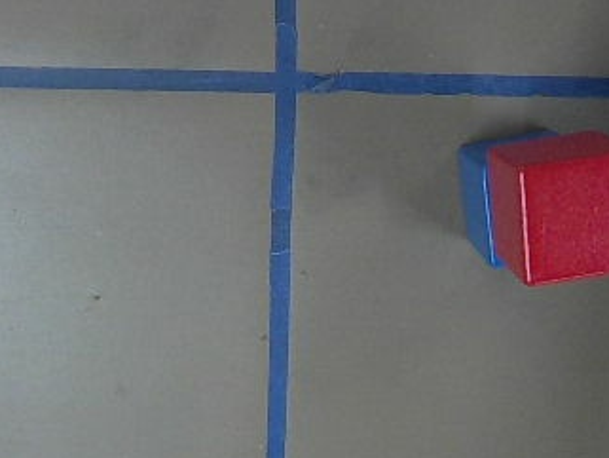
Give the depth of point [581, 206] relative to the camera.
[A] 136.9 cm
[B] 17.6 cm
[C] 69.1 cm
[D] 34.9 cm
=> [D]
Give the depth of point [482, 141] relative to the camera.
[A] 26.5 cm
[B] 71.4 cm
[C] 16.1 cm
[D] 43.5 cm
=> [D]
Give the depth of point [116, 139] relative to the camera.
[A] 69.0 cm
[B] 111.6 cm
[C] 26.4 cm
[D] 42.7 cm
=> [D]
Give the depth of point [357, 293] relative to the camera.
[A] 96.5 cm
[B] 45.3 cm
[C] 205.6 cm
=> [B]
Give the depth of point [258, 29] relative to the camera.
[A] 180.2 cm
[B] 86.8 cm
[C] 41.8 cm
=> [C]
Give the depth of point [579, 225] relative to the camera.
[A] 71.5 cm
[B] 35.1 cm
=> [B]
